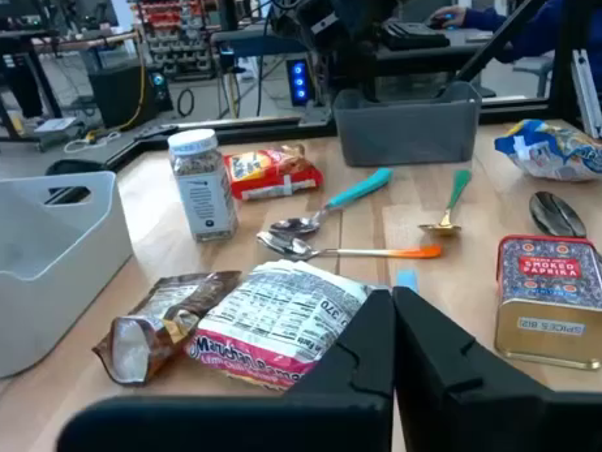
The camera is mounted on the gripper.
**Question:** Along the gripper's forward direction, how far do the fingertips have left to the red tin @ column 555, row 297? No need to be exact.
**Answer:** 13 cm

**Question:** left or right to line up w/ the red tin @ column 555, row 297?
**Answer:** right

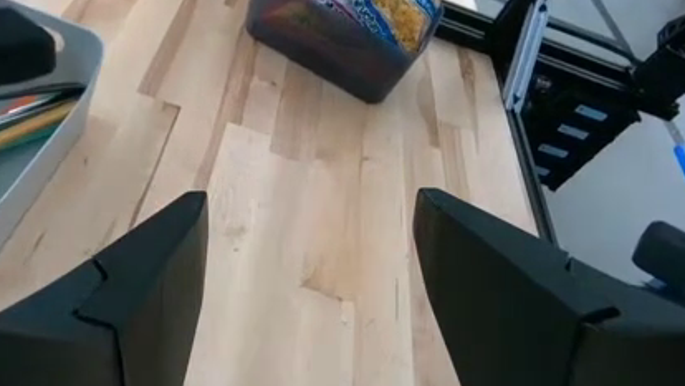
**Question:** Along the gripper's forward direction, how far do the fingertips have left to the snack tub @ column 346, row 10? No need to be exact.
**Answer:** 44 cm

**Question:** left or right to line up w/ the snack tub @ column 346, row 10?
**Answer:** right

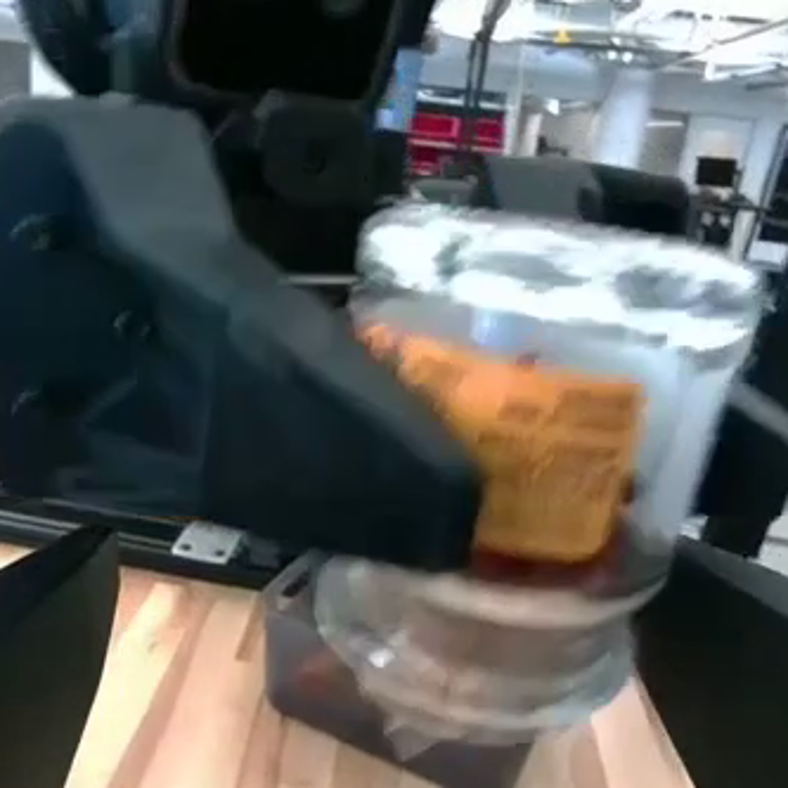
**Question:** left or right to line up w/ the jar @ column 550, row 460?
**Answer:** right

